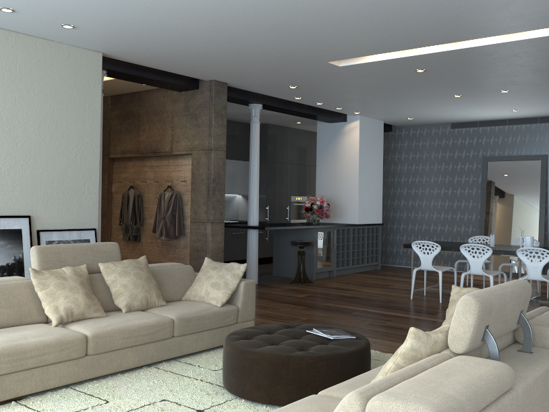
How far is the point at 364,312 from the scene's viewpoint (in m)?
7.28

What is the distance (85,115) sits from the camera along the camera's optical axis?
6732mm

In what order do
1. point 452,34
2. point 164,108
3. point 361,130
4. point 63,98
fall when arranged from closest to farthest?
point 452,34, point 63,98, point 164,108, point 361,130

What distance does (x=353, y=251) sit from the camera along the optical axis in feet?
37.3

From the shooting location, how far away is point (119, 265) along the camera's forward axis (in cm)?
514

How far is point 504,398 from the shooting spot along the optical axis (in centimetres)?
231

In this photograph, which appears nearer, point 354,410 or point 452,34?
point 354,410

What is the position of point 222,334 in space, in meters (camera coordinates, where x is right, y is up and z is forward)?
(-0.45, -1.13, 5.33)

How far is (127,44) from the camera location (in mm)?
6463

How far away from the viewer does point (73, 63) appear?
21.7 ft

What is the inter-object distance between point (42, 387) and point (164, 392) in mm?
789

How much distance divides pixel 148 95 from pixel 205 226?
233cm

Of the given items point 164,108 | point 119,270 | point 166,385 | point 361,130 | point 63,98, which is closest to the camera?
point 166,385

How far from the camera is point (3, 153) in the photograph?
19.8 ft

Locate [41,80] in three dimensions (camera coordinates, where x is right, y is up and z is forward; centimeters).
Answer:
(-244, 131, 631)

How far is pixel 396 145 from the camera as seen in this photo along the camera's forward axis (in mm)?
12761

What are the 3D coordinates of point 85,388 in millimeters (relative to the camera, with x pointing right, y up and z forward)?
(-1298, -1254, 4182)

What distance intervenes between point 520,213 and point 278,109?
4.92 m

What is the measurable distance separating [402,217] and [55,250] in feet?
29.5

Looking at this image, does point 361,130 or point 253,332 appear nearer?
point 253,332

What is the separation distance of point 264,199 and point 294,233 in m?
2.36

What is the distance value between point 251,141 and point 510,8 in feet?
17.3

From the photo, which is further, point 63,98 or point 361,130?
point 361,130
